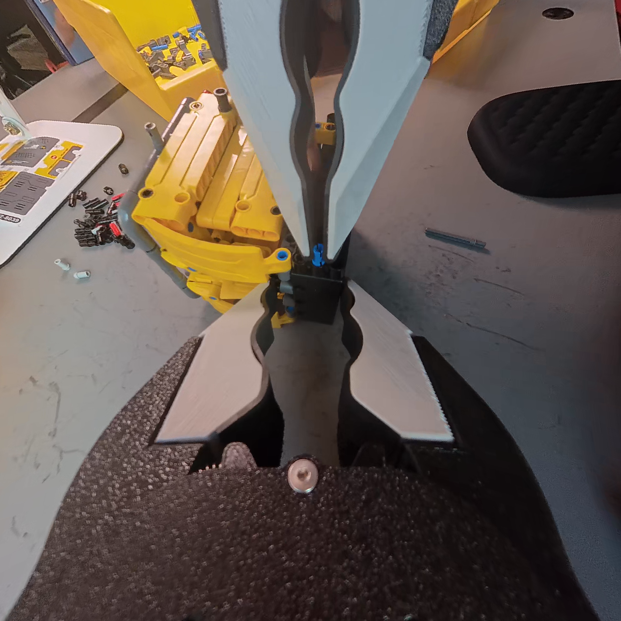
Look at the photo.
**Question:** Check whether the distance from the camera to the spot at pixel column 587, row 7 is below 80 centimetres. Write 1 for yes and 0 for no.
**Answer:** 1

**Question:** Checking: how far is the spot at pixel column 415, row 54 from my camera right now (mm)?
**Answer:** ~71 millimetres

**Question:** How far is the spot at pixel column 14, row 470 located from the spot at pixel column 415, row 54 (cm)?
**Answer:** ~27.9 centimetres

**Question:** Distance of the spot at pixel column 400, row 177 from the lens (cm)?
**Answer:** ~23.9 centimetres

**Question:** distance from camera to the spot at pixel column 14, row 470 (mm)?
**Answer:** ~157 millimetres

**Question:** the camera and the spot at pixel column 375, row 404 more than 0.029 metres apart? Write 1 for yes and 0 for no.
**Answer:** 1

